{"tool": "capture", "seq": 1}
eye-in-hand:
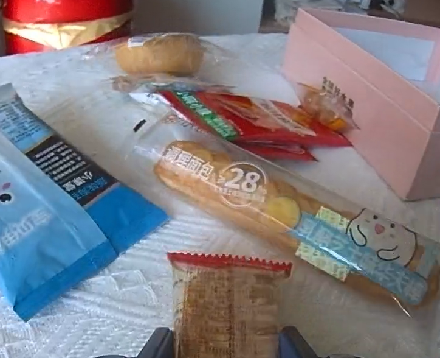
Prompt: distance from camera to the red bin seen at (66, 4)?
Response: Approximately 696mm.

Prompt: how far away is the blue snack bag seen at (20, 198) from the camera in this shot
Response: Approximately 203mm.

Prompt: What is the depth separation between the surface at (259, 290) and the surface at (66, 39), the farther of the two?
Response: Around 564mm, I think.

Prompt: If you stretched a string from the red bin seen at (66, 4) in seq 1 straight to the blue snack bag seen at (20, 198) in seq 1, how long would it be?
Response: That's roughly 602mm.

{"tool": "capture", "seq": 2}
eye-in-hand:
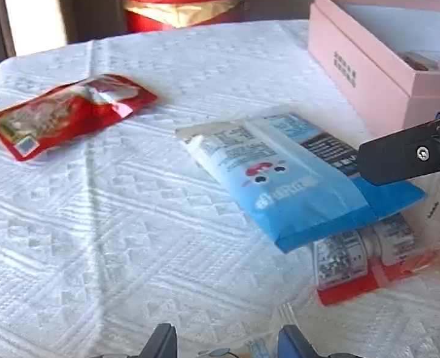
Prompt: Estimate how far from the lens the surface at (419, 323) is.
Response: Close to 201mm.

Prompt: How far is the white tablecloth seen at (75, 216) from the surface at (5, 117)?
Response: Around 144mm.

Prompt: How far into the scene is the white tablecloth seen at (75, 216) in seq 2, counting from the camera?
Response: Roughly 265mm from the viewpoint.

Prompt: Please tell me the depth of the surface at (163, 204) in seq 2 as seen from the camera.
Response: Roughly 273mm.

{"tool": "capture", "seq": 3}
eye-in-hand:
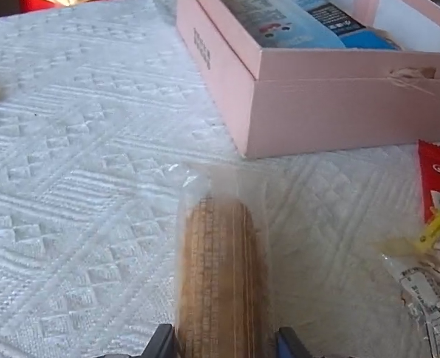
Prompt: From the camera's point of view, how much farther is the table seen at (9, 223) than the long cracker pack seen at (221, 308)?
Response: Roughly 73mm.

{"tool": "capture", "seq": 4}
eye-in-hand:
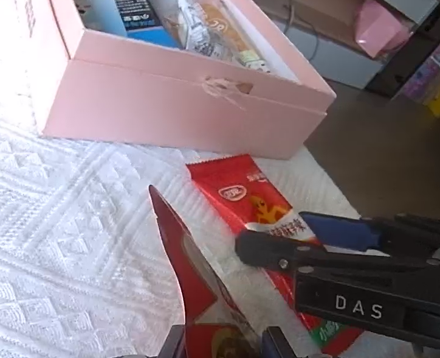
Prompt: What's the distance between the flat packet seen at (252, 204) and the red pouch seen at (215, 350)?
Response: roughly 155mm

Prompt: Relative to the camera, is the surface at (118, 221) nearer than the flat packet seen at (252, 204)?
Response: yes

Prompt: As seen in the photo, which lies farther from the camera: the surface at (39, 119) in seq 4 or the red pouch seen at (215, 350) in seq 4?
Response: The surface at (39, 119) in seq 4 is further away.

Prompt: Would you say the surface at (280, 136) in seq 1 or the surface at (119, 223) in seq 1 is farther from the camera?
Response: The more distant is the surface at (280, 136) in seq 1.

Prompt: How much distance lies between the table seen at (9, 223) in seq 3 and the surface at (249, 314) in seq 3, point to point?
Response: About 138mm, straight-line.

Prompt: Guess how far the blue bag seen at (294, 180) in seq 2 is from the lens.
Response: 241mm, roughly.

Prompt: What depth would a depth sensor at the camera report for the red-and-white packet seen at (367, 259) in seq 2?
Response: 224mm, roughly.

